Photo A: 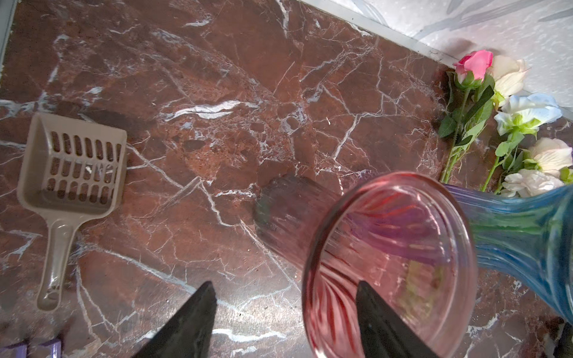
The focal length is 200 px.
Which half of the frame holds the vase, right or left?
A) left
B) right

B

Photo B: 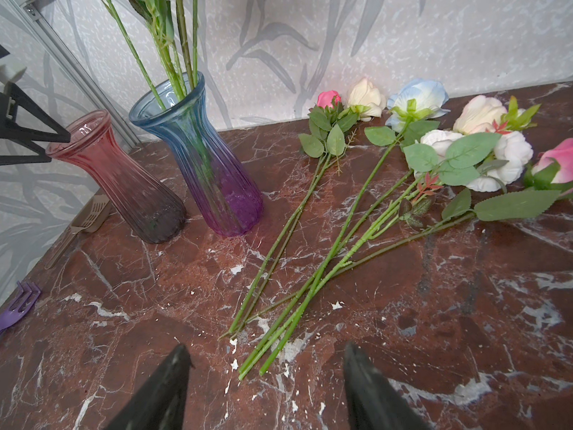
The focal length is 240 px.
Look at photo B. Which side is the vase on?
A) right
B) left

B

